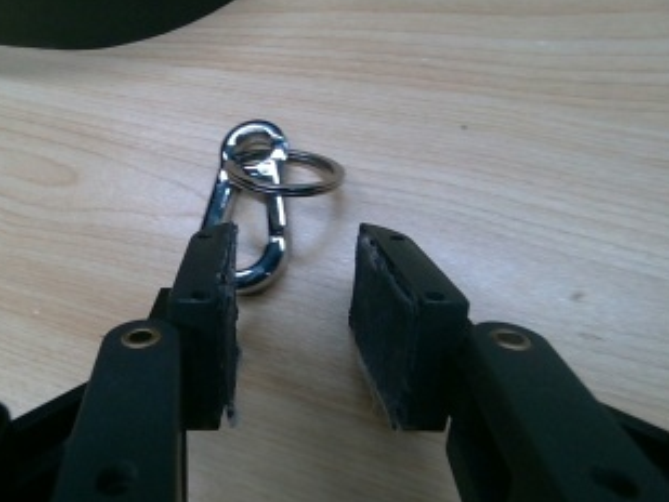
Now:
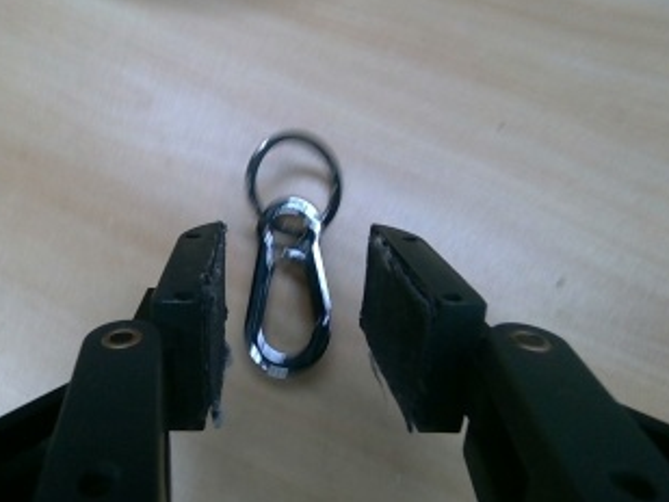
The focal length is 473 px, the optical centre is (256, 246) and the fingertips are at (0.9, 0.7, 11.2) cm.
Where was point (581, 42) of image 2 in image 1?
[537, 25]
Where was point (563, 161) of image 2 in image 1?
[546, 153]
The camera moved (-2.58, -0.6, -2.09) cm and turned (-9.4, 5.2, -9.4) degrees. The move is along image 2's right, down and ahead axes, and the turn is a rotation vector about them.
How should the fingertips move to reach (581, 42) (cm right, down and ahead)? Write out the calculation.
In image 1: (537, 25)
Lens distortion: small
Corrected for the turn = (537, 25) rotated by (9.4, -5.2, 9.4) degrees = (542, -13)
Parallax in y = -13 - 42 = -55 px
Pixels from centre = -13 - 246 = -259 px
Depth = (focal length * move down - pixels from centre * move ahead) / parallax = (473 * (-0.6) - (-259) * (-2.09)) / (-55) = (-283.8 - 541.31) / (-55) = -825.11 / (-55) = 15.0 cm
Right of the camera: about 10.4 cm
Down from the camera: about -6.6 cm
Offset = (right, down, depth) - fingertips = (10.4, -6.6, 15.0) - (0.9, 0.7, 11.2) = (9.5, -7.3, 3.8) cm
If I closed now, would that point be between the fingertips? no
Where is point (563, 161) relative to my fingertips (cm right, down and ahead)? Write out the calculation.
In image 1: (546, 153)
Lens distortion: small
Corrected for the turn = (546, 153) rotated by (9.4, -5.2, 9.4) degrees = (517, 122)
Parallax in x = 517 - 563 = -46 px
Pixels from centre = 517 - 256 = 261 px
Depth = (focal length * move right - pixels from centre * move ahead) / parallax = (473 * (-2.58) - 261 * (-2.09)) / (-46) = (-1220.34 - (-545.49)) / (-46) = -674.85 / (-46) = 14.7 cm
Right of the camera: about 9.7 cm
Down from the camera: about -2.7 cm
Offset = (right, down, depth) - fingertips = (9.7, -2.7, 14.7) - (0.9, 0.7, 11.2) = (8.8, -3.4, 3.5) cm
If I closed now, would that point be between the fingertips? no
